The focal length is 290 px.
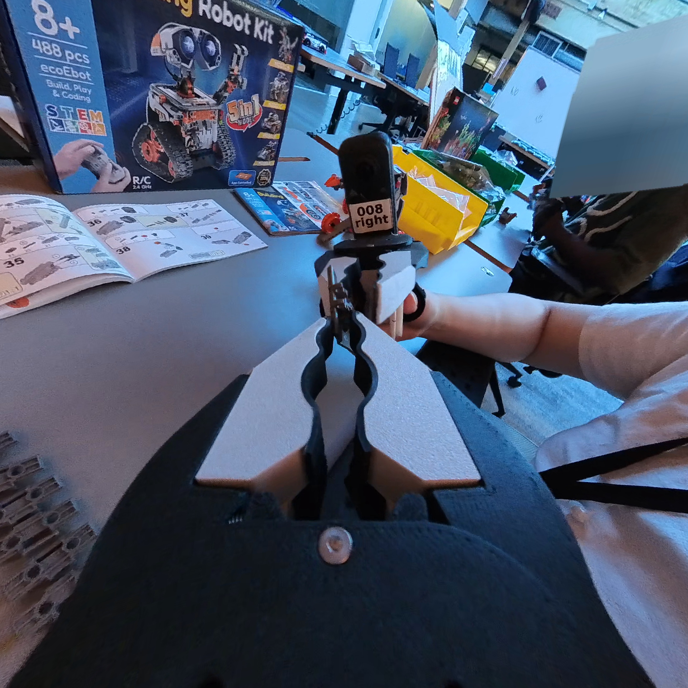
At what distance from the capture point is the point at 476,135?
123.3cm

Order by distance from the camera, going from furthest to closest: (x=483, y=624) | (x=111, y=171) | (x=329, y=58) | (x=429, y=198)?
(x=329, y=58), (x=429, y=198), (x=111, y=171), (x=483, y=624)

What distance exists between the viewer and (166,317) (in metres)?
0.286

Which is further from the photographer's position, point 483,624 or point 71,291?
point 71,291

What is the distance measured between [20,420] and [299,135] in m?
0.916

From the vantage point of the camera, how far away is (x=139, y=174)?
379 millimetres

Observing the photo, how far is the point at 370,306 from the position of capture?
17.1cm

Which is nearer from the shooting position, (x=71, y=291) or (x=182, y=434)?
(x=182, y=434)

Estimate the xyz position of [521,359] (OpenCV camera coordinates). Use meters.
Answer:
(0.254, 0.022, 0.412)

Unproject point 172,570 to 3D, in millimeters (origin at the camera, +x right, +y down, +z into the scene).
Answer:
(-28, 37, 47)

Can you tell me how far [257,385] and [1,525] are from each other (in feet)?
0.638

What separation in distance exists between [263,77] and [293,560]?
1.809ft

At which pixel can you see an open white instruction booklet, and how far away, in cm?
(123,238), 31.9 cm

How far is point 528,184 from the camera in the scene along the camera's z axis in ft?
6.168

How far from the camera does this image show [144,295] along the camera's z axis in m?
0.292

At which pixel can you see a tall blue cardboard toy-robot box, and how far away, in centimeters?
(156, 93), 33.3 centimeters

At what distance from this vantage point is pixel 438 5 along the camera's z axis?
1.107 meters

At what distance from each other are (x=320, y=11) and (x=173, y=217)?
250.00 inches

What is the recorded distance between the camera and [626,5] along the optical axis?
409.1 centimetres

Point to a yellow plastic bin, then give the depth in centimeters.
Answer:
[443, 216], 58.8 centimeters

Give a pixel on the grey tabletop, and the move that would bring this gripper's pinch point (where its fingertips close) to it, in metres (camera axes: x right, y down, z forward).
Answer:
(156,357), offset (-0.166, 0.026, 0.104)
